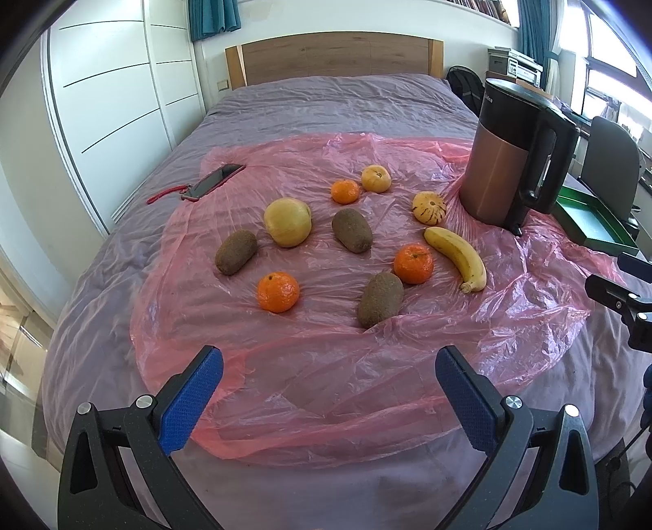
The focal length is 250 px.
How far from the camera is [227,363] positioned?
0.206m

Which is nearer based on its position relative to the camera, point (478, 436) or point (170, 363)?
point (478, 436)

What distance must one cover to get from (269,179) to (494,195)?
38.5 cm

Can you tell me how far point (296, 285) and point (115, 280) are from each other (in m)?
0.323

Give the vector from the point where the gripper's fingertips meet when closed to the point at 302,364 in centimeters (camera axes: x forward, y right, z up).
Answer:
(7.2, -2.0, -4.1)

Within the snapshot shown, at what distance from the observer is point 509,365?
0.577 ft

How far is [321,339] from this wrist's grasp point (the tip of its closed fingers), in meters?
0.091

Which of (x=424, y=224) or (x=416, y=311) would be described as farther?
(x=424, y=224)

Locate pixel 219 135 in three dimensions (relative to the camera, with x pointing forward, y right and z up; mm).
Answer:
(737, -385, 503)

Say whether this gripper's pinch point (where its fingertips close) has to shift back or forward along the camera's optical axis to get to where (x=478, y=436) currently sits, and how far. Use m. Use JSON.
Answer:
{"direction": "back", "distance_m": 0.072}

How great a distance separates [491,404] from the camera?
5.9 cm

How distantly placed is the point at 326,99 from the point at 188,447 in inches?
51.80

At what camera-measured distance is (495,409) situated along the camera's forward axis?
0.056 metres

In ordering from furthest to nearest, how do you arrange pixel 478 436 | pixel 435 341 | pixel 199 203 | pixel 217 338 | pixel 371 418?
pixel 199 203 > pixel 217 338 > pixel 435 341 > pixel 371 418 > pixel 478 436

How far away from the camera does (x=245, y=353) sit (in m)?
0.213

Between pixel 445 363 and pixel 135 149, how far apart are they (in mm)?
1263

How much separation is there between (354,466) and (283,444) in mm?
55

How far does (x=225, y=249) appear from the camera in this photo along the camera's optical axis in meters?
0.296

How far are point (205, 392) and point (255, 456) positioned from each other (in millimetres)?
106

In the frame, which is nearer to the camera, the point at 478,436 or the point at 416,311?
the point at 478,436

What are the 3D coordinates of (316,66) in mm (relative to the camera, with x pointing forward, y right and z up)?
(1242, -67, 1395)

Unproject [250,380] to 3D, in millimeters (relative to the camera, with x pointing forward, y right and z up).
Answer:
(195, -65, -90)

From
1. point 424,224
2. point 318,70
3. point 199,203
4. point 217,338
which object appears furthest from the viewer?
point 318,70

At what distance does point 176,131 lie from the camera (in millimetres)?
1074

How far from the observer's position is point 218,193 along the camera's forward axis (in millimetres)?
418

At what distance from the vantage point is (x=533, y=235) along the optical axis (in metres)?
0.288

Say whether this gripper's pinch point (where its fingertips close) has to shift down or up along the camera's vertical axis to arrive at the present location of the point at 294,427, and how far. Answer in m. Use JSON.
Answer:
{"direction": "down", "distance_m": 0.080}
